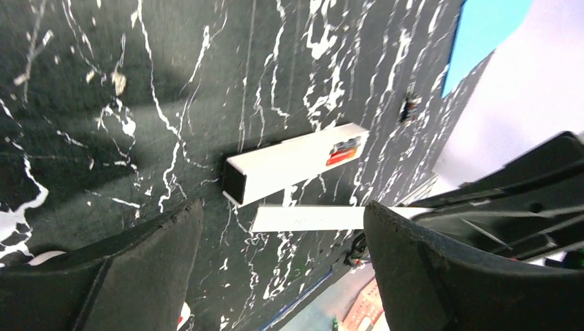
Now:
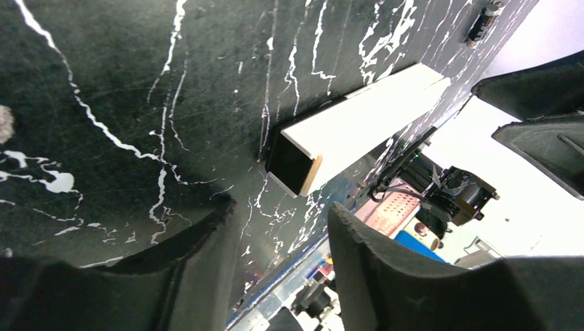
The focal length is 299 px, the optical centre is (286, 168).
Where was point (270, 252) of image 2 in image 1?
[246, 284]
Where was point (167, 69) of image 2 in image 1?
[191, 80]
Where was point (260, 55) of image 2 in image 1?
[239, 86]
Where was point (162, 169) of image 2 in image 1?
[177, 142]
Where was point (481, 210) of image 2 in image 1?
hidden
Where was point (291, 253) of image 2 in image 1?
[267, 302]
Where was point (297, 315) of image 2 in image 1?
out of view
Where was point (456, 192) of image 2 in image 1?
hidden
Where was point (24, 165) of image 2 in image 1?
[119, 110]
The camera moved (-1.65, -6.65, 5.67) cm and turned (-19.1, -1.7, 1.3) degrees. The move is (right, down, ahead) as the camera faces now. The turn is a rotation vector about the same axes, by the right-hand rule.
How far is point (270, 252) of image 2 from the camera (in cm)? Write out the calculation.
In image 1: (246, 284)
Lens distortion: small
Corrected for the turn = (246, 284) rotated by (19.1, 1.7, -1.3) degrees = (259, 179)
Disparity in y = 179 − 252 = -73 px
Pixels from centre = 179 − 168 = 11 px
Depth = (focal length × move down − pixels from centre × move ahead) / disparity = (299 × (-6.65) − 11 × 5.67) / (-73) = (-1988.35 − 62.37) / (-73) = -2050.72 / (-73) = 28.1 cm
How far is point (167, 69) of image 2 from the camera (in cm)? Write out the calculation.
In image 1: (191, 80)
Lens distortion: small
Corrected for the turn = (191, 80) rotated by (19.1, 1.7, -1.3) degrees = (182, -41)
Disparity in y = -41 − 69 = -110 px
Pixels from centre = -41 − 168 = -209 px
Depth = (focal length × move down − pixels from centre × move ahead) / disparity = (299 × (-6.65) − (-209) × 5.67) / (-110) = (-1988.35 − (-1185.03)) / (-110) = -803.32 / (-110) = 7.3 cm
